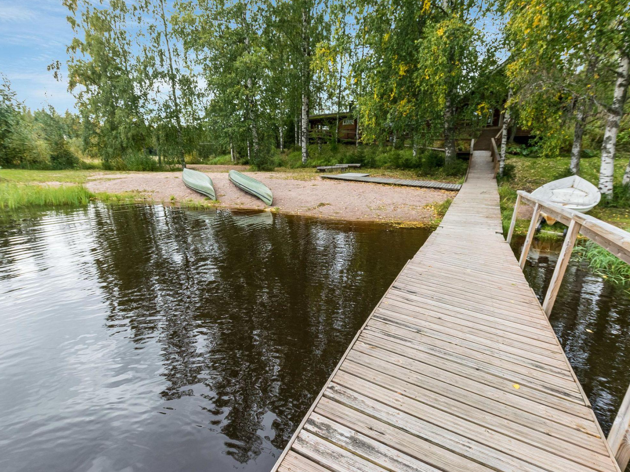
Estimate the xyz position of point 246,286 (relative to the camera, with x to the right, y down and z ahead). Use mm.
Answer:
(-1352, 999, 5616)

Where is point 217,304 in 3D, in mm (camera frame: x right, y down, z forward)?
(-1730, 1208, 5031)

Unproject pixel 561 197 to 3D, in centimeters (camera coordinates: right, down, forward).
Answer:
(804, -125, 939)

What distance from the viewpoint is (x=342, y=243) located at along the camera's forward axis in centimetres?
818

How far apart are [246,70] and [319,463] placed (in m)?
21.7

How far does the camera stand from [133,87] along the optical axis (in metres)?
22.2

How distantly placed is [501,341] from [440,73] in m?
12.2

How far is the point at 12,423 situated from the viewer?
114 inches

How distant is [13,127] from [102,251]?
85.6 ft

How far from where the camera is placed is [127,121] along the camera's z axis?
21857 mm

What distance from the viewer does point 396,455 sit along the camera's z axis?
76.3 inches

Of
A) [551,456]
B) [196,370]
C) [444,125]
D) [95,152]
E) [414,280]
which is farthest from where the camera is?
[95,152]

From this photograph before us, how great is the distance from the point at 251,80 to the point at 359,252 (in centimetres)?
1861

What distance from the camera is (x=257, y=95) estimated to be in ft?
68.3

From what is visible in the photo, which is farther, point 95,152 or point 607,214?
point 95,152

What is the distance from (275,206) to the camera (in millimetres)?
12717

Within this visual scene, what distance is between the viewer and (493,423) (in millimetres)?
2157

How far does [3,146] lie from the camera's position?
2218 centimetres

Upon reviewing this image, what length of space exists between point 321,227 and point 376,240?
2.25m

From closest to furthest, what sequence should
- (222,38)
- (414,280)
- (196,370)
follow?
(196,370) → (414,280) → (222,38)

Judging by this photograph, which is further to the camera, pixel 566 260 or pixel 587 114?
pixel 587 114

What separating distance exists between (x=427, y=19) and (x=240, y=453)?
1716cm
